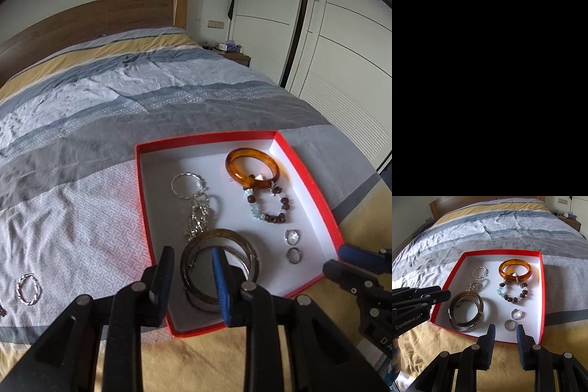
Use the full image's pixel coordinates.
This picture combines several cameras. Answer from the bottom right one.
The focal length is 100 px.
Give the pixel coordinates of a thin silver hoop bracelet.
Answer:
[479, 271]

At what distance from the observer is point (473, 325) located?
0.623 feet

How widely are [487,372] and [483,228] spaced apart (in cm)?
61.7

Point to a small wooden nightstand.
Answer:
(571, 221)

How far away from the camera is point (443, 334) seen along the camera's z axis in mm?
192

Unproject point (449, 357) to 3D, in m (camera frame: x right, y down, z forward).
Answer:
(-0.033, 0.047, 0.065)

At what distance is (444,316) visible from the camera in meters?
0.21

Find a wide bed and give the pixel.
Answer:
[503,236]

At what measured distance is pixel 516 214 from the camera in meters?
0.67

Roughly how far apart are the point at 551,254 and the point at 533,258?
8.3 centimetres

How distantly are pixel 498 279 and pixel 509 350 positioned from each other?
0.506 feet

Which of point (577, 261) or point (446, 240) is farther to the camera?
point (446, 240)

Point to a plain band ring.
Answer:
(509,325)

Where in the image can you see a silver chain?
(474, 285)

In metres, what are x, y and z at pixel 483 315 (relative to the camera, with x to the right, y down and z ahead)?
(-0.012, 0.042, 0.199)

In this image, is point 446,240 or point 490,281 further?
point 446,240

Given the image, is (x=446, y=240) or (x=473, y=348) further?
(x=446, y=240)

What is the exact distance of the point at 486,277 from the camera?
251mm

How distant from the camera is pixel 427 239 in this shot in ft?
2.45

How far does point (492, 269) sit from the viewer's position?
0.26 metres

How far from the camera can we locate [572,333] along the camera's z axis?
0.13 m

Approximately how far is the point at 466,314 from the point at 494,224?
55.9 cm

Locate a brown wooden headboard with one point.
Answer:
(483, 197)
